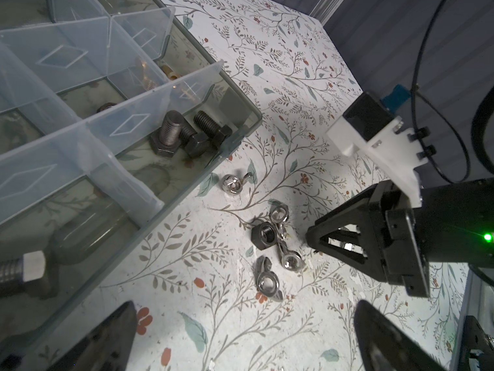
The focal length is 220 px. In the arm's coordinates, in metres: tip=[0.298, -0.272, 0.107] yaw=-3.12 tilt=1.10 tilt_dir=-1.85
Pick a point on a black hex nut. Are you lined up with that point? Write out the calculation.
Black hex nut: at (263, 232)
Going straight down, the gripper lands at: (182, 320)
Gap right in the picture ≈ 0.073 m
Gap up in the picture ≈ 0.075 m
Picture right, in the arm's axes = (cos(yaw), sin(yaw)) = (cos(-3.12), sin(-3.12)) = (-1.000, -0.022)
Picture up, in the arm's axes = (-sin(yaw), cos(yaw)) = (0.022, -1.000)
Move = gap right * picture right + gap up * picture up = 0.073 * (-1.000, -0.022) + 0.075 * (0.022, -1.000) = (-0.071, -0.077) m
Goal = tip + move = (0.298, -0.272) + (-0.071, -0.077) = (0.227, -0.349) m
Distance to move = sqrt((-0.071)^2 + (-0.077)^2) = 0.105 m
Lined up (within 0.02 m)? 0.105 >= 0.02, so no
